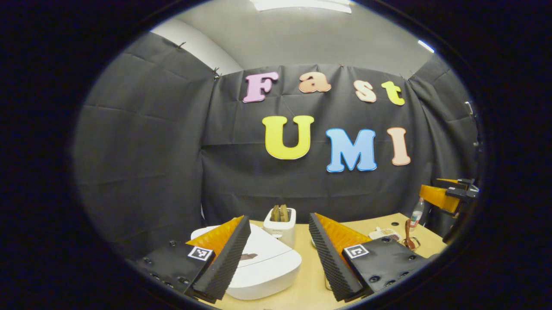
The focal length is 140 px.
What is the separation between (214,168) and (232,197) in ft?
0.968

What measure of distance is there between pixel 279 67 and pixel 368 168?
1.200 meters

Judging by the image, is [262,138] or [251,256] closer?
[251,256]

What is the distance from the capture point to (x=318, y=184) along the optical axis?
83.7 cm

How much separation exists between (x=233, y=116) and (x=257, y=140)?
34.6cm

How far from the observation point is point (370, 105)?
0.764m

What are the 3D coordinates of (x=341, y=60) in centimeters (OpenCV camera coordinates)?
(113.4, -191.0, 161.1)

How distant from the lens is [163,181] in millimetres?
672

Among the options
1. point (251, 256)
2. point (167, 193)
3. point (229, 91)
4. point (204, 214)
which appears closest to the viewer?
point (251, 256)

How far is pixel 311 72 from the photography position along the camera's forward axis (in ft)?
3.076

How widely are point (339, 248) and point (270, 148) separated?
0.866m

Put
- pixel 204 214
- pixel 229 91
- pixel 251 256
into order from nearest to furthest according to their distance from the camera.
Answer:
pixel 251 256, pixel 204 214, pixel 229 91

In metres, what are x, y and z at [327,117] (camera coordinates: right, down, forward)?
(0.357, -0.305, 0.865)

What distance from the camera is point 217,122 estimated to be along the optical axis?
107.0 centimetres

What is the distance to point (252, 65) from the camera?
2323 millimetres

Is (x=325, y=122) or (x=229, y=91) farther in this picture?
(x=229, y=91)

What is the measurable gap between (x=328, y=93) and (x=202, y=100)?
1087mm

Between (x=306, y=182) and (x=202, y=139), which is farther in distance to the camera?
(x=202, y=139)

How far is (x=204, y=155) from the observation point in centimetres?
104.9

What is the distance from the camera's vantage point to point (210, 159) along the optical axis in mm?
1028

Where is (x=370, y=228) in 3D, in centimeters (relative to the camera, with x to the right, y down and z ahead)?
(52.4, 45.2, 52.8)

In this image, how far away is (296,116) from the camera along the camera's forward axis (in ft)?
2.992

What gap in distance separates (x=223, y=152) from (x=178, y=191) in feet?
1.626
